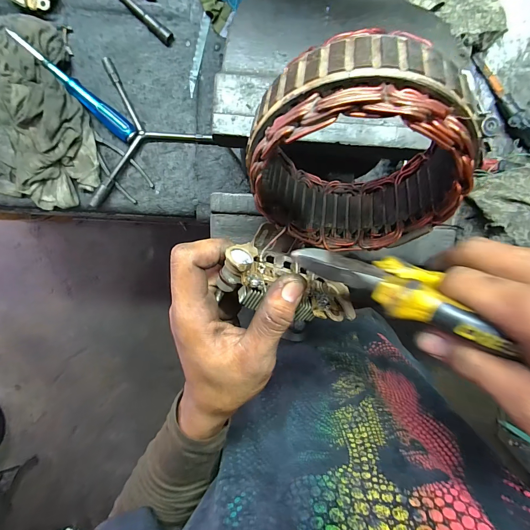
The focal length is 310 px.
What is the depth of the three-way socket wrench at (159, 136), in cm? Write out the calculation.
Edges: (104, 56), (104, 201)
Actual size across the view ≈ 21.7 cm
Size in pixels = 201 - 56 = 145 px
Distance from the camera = focal length × actual size / size in pixels = 310 × 21.7 / 145 = 46.4 cm
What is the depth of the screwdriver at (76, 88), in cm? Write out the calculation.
Edges: (5, 31), (132, 137)
Actual size across the view ≈ 23.7 cm
Size in pixels = √((132 - 5)² + (137 - 31)²) = 165 px
Distance from the camera = focal length × actual size / size in pixels = 310 × 23.7 / 165 = 44.5 cm
